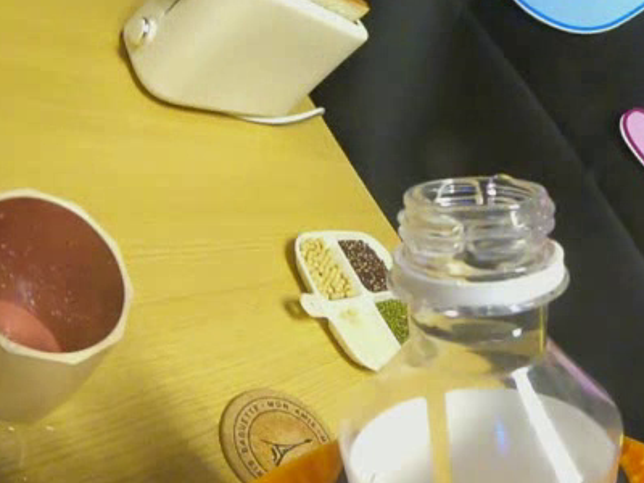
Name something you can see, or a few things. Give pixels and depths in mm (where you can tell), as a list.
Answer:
- round cork-coloured coaster [266, 432]: 304 mm
- pink-lined cup [26, 297]
- cream toaster [240, 33]: 413 mm

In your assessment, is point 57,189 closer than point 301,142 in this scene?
Yes

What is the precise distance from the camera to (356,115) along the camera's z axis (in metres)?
0.733

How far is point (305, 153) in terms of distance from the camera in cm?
64.5

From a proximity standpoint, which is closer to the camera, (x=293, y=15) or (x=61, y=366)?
(x=61, y=366)

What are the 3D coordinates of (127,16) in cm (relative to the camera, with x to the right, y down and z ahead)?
(-25.2, -28.8, 54.6)

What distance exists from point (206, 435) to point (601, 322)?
20.93 inches

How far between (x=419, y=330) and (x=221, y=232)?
0.355 m

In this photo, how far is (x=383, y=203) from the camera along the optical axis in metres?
0.728

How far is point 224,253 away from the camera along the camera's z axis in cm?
42.2

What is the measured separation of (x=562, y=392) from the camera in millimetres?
92

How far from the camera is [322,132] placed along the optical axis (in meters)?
0.732

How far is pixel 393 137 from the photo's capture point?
0.710 meters

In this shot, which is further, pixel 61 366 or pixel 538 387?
pixel 61 366

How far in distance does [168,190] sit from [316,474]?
34.3cm

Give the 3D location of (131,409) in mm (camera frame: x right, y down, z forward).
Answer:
(-112, 103, 267)

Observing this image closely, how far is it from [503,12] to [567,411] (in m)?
0.680

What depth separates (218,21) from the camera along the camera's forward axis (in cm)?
39.7
